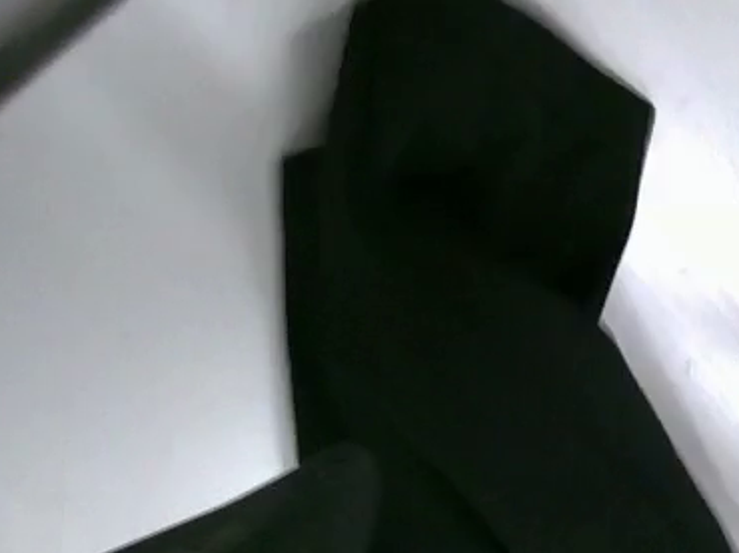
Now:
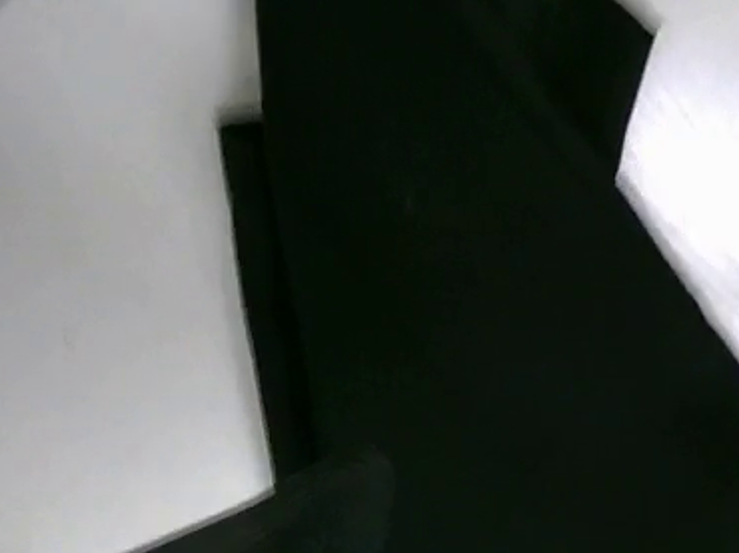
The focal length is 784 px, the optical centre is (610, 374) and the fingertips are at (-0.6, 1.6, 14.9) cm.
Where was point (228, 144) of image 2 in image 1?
[288, 176]
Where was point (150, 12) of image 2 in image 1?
[230, 56]
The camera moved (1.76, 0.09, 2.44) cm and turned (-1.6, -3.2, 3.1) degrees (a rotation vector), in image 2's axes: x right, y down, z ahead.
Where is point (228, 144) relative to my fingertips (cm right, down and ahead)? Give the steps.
Match in image 1: (288, 176)
Lens distortion: small
Corrected for the turn = (288, 176) rotated by (1.6, 3.2, -3.1) degrees = (325, 173)
Disparity in x = 325 − 228 = 97 px
Pixels from centre = 325 − 610 = -285 px
Depth = (focal length × move right − pixels from centre × move ahead) ÷ disparity = (784 × 1.76 − (-285) × 2.44) ÷ 97 = (1379.84 − (-695.4)) ÷ 97 = 2075.24 ÷ 97 = 21.4 cm
Right of the camera = (x − centre x) × depth ÷ focal length = (228 − 610) × 21.4 ÷ 784 = -10.4 cm
Down from the camera = (y − centre y) × depth ÷ focal length = (144 − 374) × 21.4 ÷ 784 = -6.3 cm
Offset = (right, down, depth) − fingertips = (-10.4, -6.3, 21.4) − (-0.6, 1.6, 14.9) = (-9.8, -7.9, 6.5) cm
Between the fingers? no
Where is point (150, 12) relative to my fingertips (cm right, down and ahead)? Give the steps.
Match in image 1: (230, 56)
Lens distortion: small
Corrected for the turn = (230, 56) rotated by (1.6, 3.2, -3.1) degrees = (262, 58)
Disparity in x = 262 − 150 = 112 px
Pixels from centre = 262 − 610 = -348 px
Depth = (focal length × move right − pixels from centre × move ahead) ÷ disparity = (784 × 1.76 − (-348) × 2.44) ÷ 112 = (1379.84 − (-849.12)) ÷ 112 = 2228.96 ÷ 112 = 19.9 cm
Right of the camera ≈ -11.8 cm
Down from the camera ≈ -9.3 cm
Offset = (right, down, depth) − fingertips = (-11.8, -9.3, 19.9) − (-0.6, 1.6, 14.9) = (-11.2, -10.9, 5.0) cm
Between the fingers? no
